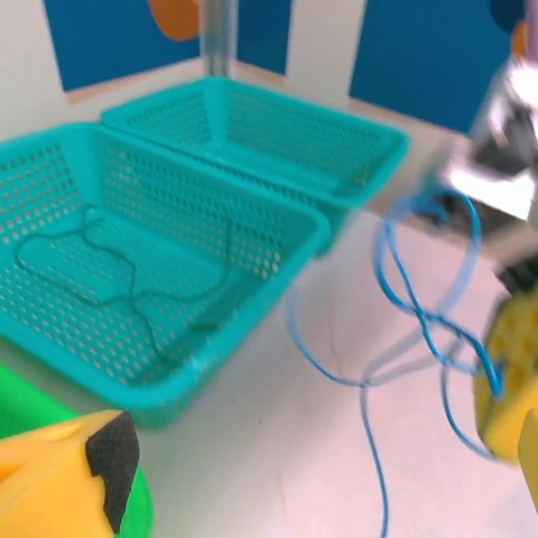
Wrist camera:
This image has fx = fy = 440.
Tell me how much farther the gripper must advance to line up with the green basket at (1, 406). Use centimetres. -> 12.8 cm
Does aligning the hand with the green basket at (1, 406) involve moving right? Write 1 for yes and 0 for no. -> 0
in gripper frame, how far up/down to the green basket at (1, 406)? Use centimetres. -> down by 11.5 cm
